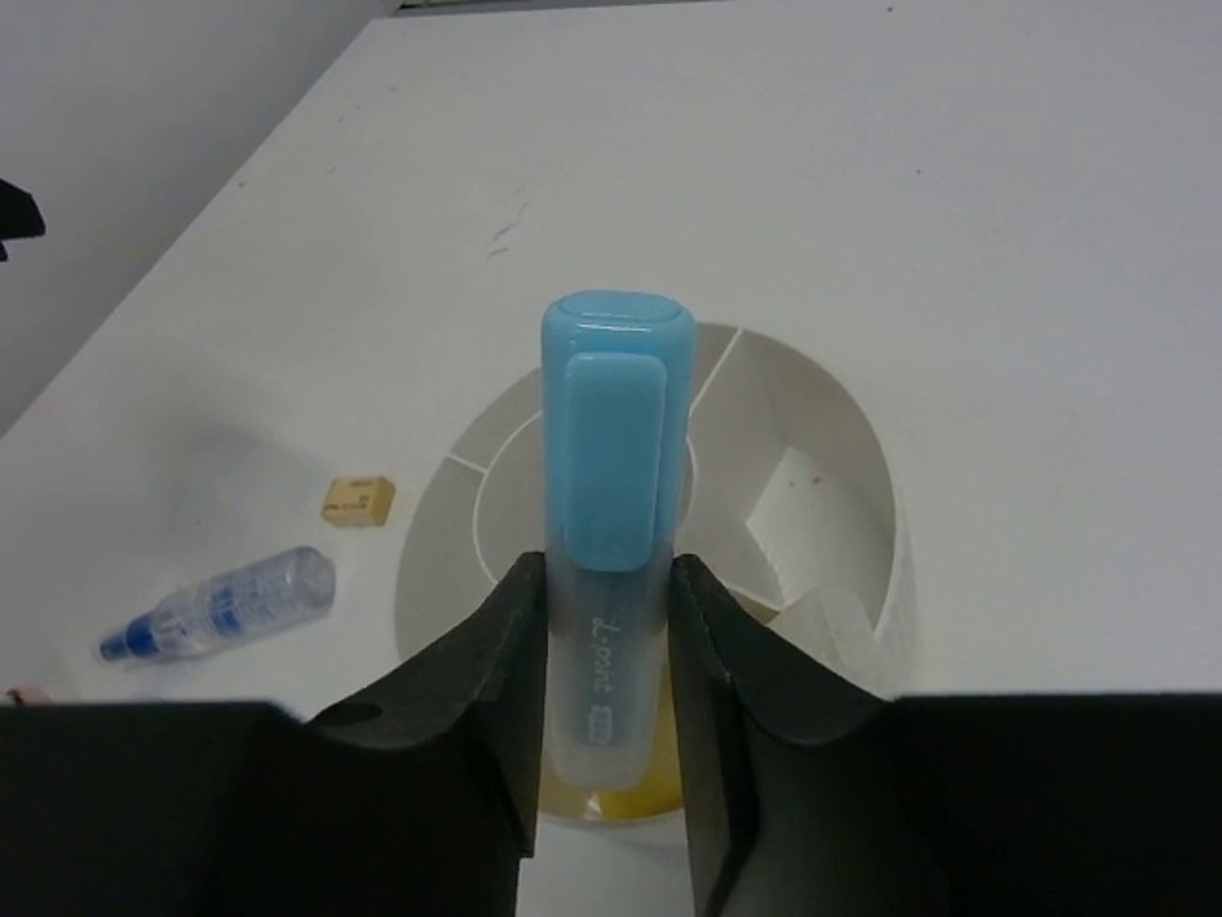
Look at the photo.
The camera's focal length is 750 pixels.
Question: If I'm looking through this camera, how far away is the blue marker located at (617, 348)?
Answer: About 0.106 m.

Question: Before I do anything, I need to know how wide the blue marker located at (617, 348) is.
Answer: About 0.021 m.

Question: How far away does the yellowish eraser located at (358, 501) sit from the point where this was shot?
Answer: About 0.372 m.

Question: What is the direct line distance between the blue marker located at (617, 348) and the yellowish eraser located at (358, 501)?
Answer: About 0.298 m.

